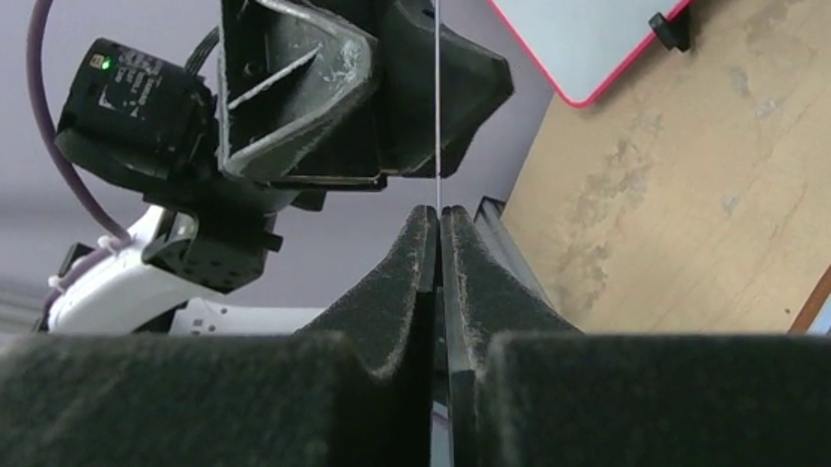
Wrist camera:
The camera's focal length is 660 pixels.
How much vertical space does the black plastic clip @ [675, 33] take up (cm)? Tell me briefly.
The black plastic clip @ [675, 33] stands 3.2 centimetres high.
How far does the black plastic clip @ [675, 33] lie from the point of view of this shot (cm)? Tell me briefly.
The z-distance from the camera to the black plastic clip @ [675, 33] is 53.1 centimetres.
